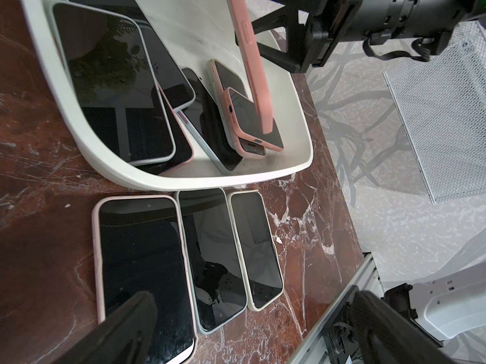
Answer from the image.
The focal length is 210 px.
Tell me the gap between the fingertips and the pink-cased phone at (257, 74). I need it in meters. Return JSON.
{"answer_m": 0.141}

For alignment with the white storage box at (193, 26), what lateral step should the arm take in meters? Return JSON. Positive means right.
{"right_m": -0.095}

How much further along its pointing direction must the tool tip go to reach the level of the white storage box at (193, 26) in meters? Return JSON.
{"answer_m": 0.344}

